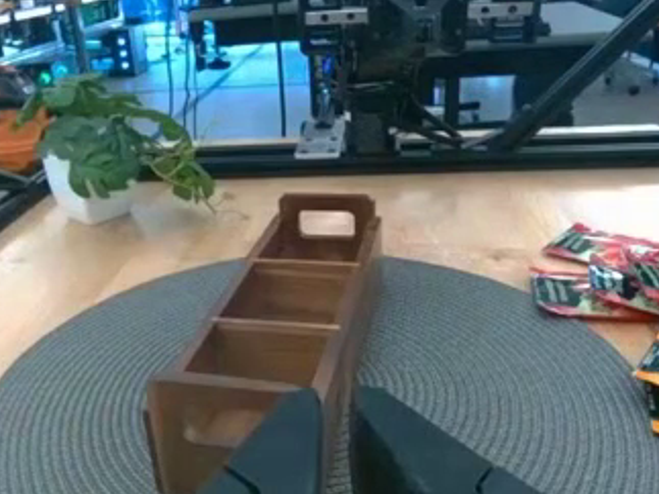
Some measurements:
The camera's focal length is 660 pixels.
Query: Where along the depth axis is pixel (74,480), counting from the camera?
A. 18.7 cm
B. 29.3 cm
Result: B
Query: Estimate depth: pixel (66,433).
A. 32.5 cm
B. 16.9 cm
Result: A
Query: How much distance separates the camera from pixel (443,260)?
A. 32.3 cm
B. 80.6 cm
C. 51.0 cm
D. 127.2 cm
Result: C
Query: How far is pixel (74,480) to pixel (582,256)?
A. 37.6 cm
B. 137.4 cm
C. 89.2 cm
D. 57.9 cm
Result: A
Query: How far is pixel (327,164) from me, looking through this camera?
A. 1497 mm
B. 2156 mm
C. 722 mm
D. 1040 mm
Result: C
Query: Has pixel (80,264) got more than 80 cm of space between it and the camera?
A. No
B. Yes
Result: A
